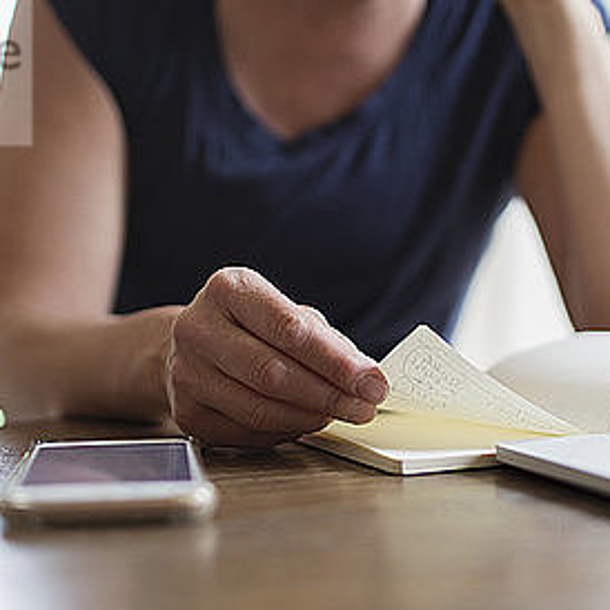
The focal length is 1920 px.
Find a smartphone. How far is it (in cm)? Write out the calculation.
Pixel: (107, 484)
Edges: (5, 488), (210, 484)
Size in pixels = √((210 - 5)² + (488 - 484)²) = 205 px
Physical size ≈ 8.3 cm
Distance from the camera = focal length × physical size / size in pixels = 1920 × 8.3 / 205 = 77.7 cm
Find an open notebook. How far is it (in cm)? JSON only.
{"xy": [524, 397], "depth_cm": 99.2}
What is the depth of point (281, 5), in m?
1.49
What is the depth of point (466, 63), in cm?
155.5
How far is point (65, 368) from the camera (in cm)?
113.0
